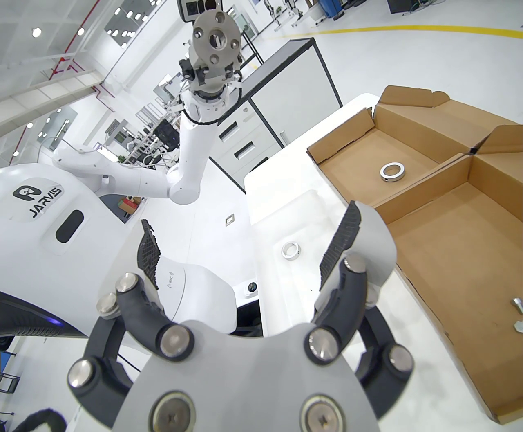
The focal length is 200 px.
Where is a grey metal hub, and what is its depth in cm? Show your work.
Pixel: (173, 413)
Endpoints: (151, 411), (195, 411)
Size in the image = 195 - 151 = 44 px
Actual size ≈ 1.0 cm
Depth = focal length × actual size / size in the image = 200 × 1.0 / 44 = 4.5 cm
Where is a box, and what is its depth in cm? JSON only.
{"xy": [454, 225], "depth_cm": 31.5}
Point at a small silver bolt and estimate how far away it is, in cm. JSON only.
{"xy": [80, 372], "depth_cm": 5.1}
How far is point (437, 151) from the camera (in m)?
0.385
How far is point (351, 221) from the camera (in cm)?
8.9
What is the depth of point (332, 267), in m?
0.084
